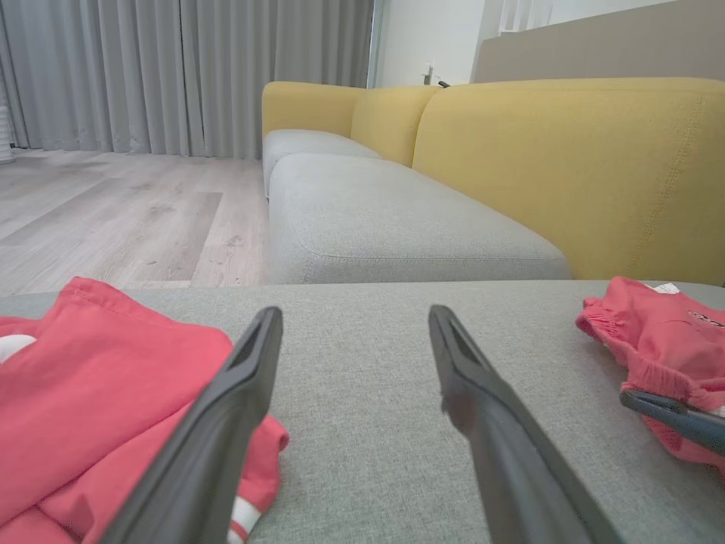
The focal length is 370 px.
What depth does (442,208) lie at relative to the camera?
2.764 ft

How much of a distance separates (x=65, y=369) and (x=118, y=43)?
3.634 m

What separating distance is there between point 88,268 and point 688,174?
152.8 cm

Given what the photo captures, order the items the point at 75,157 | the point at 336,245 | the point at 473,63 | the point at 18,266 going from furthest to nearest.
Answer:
the point at 75,157 → the point at 473,63 → the point at 18,266 → the point at 336,245

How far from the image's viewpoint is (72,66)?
9.070 ft

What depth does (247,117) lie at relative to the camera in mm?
3238

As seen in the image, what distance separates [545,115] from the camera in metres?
0.894

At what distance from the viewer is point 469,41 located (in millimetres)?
1751

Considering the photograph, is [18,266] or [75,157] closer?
[18,266]

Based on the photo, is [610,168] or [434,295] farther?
[610,168]

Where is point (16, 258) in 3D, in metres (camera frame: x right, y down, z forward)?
(-1.141, -0.045, 1.152)

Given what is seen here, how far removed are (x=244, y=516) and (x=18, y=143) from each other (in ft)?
13.083

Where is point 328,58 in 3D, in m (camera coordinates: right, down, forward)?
(-0.289, -1.839, 3.225)

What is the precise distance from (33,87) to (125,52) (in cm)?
76.1

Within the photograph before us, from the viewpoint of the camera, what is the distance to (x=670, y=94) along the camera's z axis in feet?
2.127

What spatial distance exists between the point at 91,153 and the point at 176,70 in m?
0.960

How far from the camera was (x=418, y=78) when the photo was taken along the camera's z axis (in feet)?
7.570

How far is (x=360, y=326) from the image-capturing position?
32.1cm

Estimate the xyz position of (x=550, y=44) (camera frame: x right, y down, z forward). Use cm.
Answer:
(64.9, -78.5, 129.6)

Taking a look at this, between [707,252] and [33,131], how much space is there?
13.383 ft

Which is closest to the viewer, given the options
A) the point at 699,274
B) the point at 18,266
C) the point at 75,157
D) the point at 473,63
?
the point at 699,274

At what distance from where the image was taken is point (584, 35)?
116.0cm
